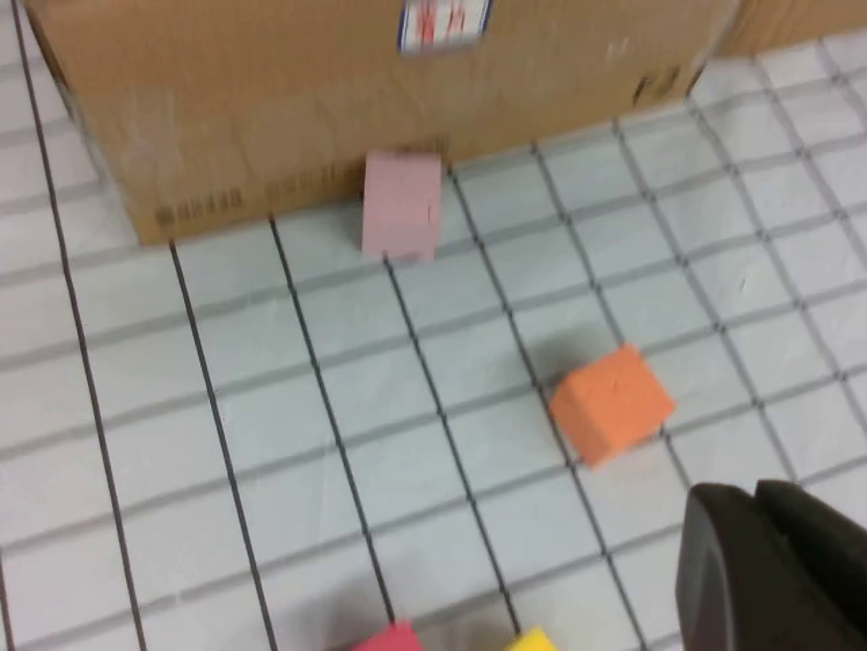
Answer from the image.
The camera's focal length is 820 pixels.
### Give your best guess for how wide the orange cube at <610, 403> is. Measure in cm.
4.6 centimeters

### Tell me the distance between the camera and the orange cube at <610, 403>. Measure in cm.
34.1 centimeters

